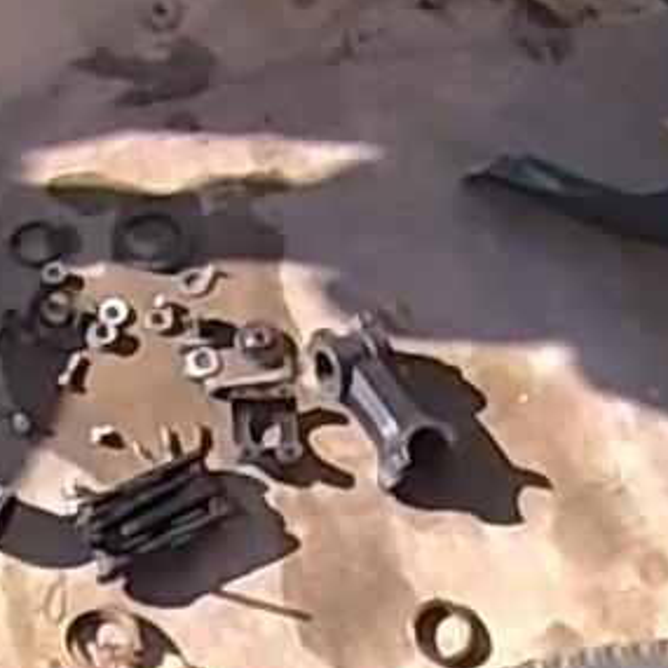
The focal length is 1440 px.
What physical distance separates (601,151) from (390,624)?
36.1 centimetres

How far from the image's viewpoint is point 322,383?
0.86m

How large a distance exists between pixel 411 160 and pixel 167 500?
304 millimetres

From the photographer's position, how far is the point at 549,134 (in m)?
0.99

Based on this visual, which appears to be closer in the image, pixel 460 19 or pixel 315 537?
pixel 315 537

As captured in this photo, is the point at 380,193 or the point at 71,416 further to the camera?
the point at 380,193

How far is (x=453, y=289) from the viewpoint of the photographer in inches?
36.41

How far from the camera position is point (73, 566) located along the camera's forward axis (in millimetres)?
799

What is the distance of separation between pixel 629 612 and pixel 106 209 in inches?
15.50

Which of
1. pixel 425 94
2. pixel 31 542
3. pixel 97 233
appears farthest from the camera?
pixel 425 94

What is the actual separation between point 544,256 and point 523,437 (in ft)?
0.40

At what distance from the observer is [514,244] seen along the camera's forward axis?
936 millimetres

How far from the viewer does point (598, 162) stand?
977 millimetres

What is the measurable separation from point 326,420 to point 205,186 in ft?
0.60

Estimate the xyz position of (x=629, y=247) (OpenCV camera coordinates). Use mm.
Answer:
(182, -54, 905)

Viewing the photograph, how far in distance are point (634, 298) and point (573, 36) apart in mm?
221

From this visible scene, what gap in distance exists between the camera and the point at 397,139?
97.7 centimetres

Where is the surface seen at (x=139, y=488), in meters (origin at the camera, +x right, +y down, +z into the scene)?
(-0.108, 0.085, 0.800)

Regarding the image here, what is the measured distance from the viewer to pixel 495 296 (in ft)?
3.04

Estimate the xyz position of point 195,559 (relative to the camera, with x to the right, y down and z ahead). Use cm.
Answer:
(-7.6, 12.3, 79.9)

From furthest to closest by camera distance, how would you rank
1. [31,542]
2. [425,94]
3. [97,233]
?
[425,94] → [97,233] → [31,542]

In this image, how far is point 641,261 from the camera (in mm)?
903

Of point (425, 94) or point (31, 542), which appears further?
point (425, 94)
